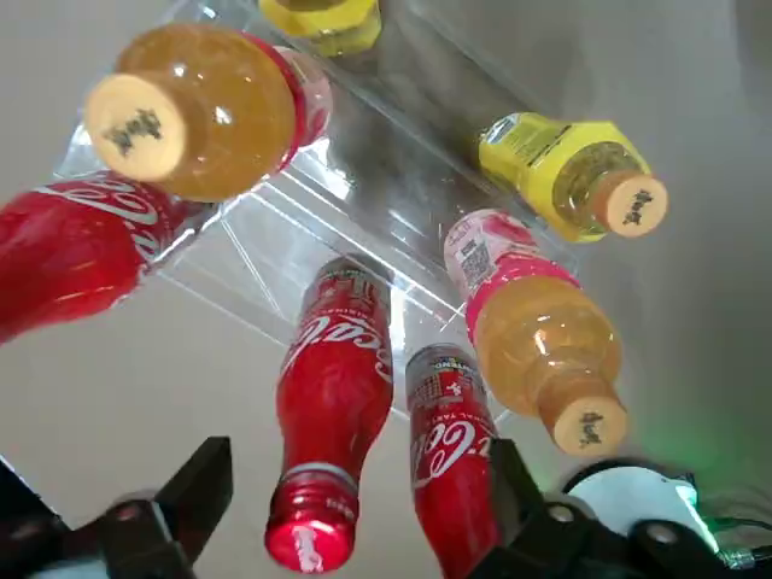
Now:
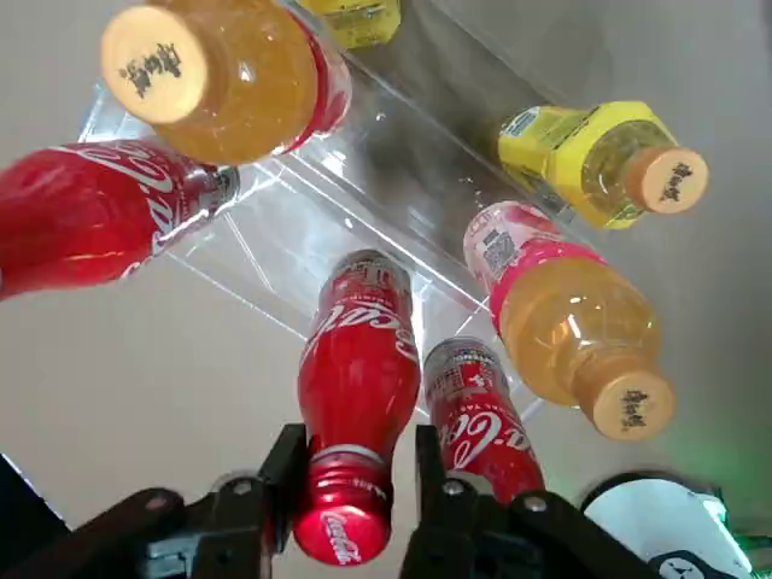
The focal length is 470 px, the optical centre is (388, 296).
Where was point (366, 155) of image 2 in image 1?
[349, 162]
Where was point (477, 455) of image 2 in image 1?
[451, 465]
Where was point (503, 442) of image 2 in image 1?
[476, 451]
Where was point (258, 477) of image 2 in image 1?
on the gripper
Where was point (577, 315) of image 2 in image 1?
[543, 333]
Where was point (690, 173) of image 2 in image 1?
[651, 199]
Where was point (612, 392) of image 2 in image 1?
[571, 413]
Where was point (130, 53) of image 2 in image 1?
[112, 118]
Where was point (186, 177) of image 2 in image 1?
[170, 204]
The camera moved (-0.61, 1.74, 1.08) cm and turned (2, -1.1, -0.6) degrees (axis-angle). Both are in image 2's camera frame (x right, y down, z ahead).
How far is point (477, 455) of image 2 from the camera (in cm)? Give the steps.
Match in image 1: (451, 465)
Lens distortion: small
Corrected for the turn = (451, 465) rotated by (-2, 1.1, 0.6) degrees = (459, 485)
Parallax in y = 485 - 455 = 30 px
Pixels from centre = 485 - 296 = 189 px
Depth = (focal length * move down - pixels from centre * move ahead) / parallax = (470 * 1.74 - 189 * 1.08) / 30 = (817.8 - 204.12) / 30 = 613.68 / 30 = 20.5 cm
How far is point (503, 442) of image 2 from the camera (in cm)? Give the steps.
Match in image 1: (476, 451)
Lens distortion: small
Corrected for the turn = (476, 451) rotated by (-2, 1.1, 0.6) degrees = (485, 471)
Parallax in y = 471 - 442 = 29 px
Pixels from centre = 471 - 296 = 175 px
Depth = (focal length * move down - pixels from centre * move ahead) / parallax = (470 * 1.74 - 175 * 1.08) / 29 = (817.8 - 189) / 29 = 628.8 / 29 = 21.7 cm
